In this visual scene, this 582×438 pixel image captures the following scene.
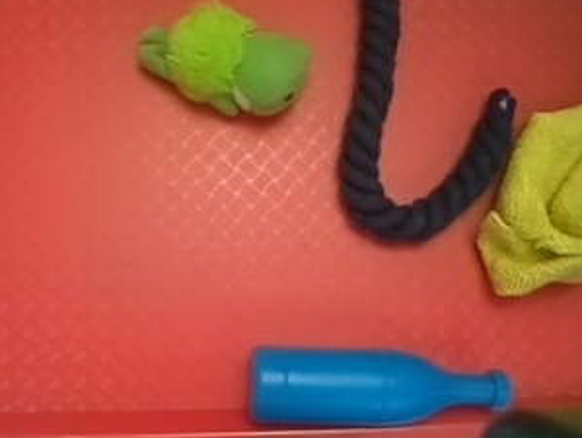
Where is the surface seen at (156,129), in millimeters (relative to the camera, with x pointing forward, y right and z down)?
(298, -62, -42)

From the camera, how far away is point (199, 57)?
0.268 m

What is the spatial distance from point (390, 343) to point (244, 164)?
10.5 centimetres

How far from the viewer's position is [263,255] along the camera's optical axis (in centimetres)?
29.3

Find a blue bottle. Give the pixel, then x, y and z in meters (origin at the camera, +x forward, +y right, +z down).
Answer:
[368, 386], at (0.261, 0.032, 0.068)

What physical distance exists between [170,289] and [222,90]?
9.0 centimetres

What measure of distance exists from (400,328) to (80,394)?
0.483 feet

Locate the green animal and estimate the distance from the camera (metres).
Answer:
[228, 61], 0.268 metres

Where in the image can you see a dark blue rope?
(380,98)

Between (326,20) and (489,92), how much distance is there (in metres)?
0.084

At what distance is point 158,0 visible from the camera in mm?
308

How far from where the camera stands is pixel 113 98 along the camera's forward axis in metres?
0.298

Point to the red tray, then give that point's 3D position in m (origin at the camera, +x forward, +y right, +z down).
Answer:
[2,275], at (0.281, -0.130, 0.025)

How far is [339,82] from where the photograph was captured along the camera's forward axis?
0.308 metres

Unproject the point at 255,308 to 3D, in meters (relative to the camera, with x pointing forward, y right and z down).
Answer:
(0.288, -0.015, 0.040)

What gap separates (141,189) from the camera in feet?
0.960

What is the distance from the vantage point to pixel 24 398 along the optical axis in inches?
10.81

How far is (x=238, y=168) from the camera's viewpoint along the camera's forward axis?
298 millimetres
